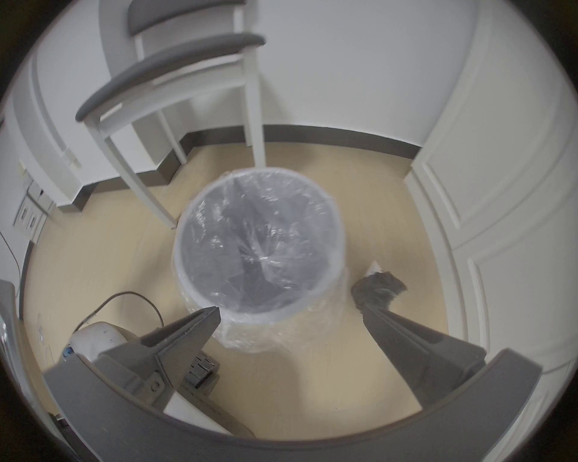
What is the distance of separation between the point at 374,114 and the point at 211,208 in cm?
77.9

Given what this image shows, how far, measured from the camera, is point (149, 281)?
36.9cm

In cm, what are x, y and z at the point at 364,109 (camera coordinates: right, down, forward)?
(33.1, -53.8, 53.5)

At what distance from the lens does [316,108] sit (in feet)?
1.833

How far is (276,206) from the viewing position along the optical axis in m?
0.260

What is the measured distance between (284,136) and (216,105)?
0.342m

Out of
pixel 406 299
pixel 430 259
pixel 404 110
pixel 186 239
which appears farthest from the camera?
pixel 404 110

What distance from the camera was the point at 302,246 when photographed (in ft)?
0.827

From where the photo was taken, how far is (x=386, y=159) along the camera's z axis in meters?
0.689

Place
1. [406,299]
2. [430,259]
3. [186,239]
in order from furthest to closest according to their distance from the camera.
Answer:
[430,259], [406,299], [186,239]

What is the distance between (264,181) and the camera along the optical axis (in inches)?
9.77

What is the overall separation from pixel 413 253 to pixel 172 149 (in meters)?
1.046

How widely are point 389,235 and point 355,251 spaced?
0.151 m

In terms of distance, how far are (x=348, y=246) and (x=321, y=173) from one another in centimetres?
32.1

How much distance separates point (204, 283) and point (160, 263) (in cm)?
37.3

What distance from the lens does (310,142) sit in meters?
0.707

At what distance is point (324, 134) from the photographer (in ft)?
2.185

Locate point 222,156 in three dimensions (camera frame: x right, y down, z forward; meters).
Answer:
(-0.312, -0.346, 0.647)

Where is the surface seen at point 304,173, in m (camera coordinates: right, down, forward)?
(0.062, -0.231, 0.598)

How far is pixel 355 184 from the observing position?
22.79 inches

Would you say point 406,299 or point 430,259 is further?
point 430,259

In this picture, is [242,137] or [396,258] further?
[242,137]

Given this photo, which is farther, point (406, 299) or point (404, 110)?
point (404, 110)
